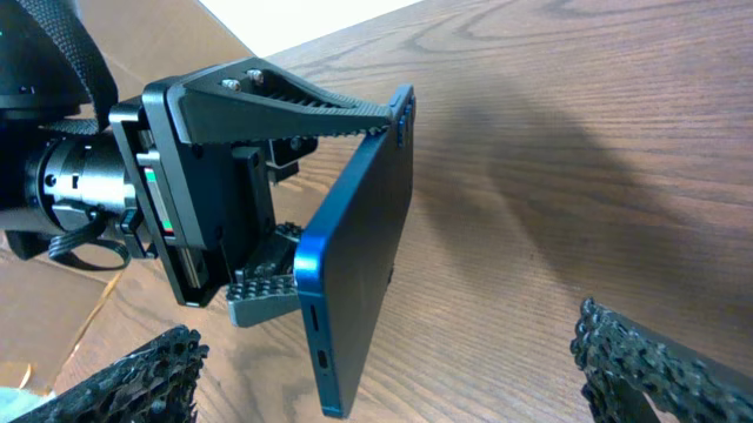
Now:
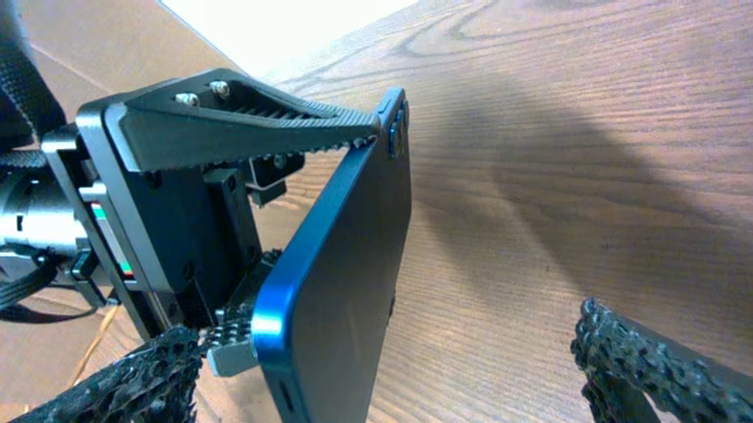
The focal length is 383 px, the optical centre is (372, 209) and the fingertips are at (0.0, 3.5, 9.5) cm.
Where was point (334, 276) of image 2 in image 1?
[352, 237]
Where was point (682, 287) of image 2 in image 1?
[650, 279]
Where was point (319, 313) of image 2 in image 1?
[342, 262]
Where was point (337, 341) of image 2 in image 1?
[351, 288]
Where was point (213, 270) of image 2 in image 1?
[235, 236]
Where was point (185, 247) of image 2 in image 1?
[217, 212]
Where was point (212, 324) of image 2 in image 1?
[232, 282]
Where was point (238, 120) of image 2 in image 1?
[274, 105]
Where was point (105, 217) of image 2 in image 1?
[155, 180]
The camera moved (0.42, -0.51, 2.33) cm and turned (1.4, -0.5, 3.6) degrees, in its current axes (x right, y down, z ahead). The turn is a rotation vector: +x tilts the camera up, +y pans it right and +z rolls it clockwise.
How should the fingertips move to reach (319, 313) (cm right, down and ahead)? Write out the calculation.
In image 1: (342, 262)
Lens distortion: small
Corrected for the turn = (342, 262) rotated by (-1.4, 0.5, -3.6) degrees = (349, 273)
Disparity in y = 273 − 313 = -40 px
Pixels from centre = 273 − 209 = 64 px
Depth = (focal length × move down − pixels from centre × move ahead) / disparity = (383 × (-0.51) − 64 × 2.33) / (-40) = (-195.33 − 149.12) / (-40) = -344.45 / (-40) = 8.6 cm
Right of the camera = (x − centre x) × depth / focal length = (319 − 372) × 8.6 / 383 = -1.2 cm
Down from the camera = (y − centre y) × depth / focal length = (313 − 209) × 8.6 / 383 = 2.3 cm
Offset = (right, down, depth) − fingertips = (-1.2, 2.3, 8.6) − (0.0, 3.5, 9.5) = (-1.2, -1.2, -0.9) cm
Between the fingers? maybe
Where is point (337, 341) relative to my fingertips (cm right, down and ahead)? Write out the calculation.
In image 1: (351, 288)
Lens distortion: small
Corrected for the turn = (351, 288) rotated by (-1.4, 0.5, -3.6) degrees = (360, 299)
Disparity in y = 299 − 341 = -42 px
Pixels from centre = 299 − 209 = 90 px
Depth = (focal length × move down − pixels from centre × move ahead) / disparity = (383 × (-0.51) − 90 × 2.33) / (-42) = (-195.33 − 209.7) / (-42) = -405.03 / (-42) = 9.6 cm
Right of the camera = (x − centre x) × depth / focal length = (337 − 372) × 9.6 / 383 = -0.9 cm
Down from the camera = (y − centre y) × depth / focal length = (341 − 209) × 9.6 / 383 = 3.3 cm
Offset = (right, down, depth) − fingertips = (-0.9, 3.3, 9.6) − (0.0, 3.5, 9.5) = (-0.9, -0.2, 0.1) cm
Between the fingers? yes
